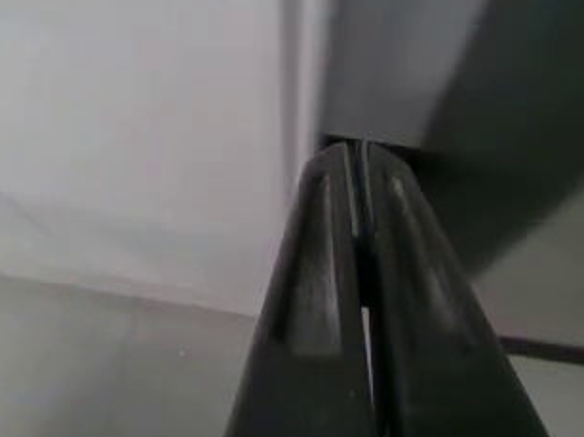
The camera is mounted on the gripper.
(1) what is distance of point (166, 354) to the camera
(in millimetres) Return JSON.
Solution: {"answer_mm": 1034}
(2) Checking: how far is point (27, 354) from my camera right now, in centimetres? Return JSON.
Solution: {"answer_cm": 103.2}
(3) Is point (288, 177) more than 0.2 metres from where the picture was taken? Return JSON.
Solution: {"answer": true}
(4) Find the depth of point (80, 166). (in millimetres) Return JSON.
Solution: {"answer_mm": 510}
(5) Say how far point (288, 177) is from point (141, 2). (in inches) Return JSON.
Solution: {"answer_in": 8.1}
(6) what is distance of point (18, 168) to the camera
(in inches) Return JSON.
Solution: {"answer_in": 21.2}
